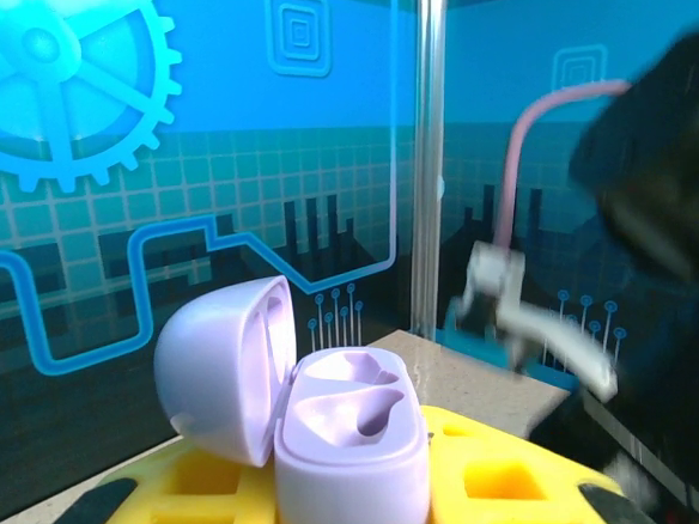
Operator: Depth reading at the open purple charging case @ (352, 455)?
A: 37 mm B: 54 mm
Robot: B: 54 mm
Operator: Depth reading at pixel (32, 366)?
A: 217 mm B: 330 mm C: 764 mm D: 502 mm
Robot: D: 502 mm
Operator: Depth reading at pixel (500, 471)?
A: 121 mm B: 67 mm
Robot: B: 67 mm
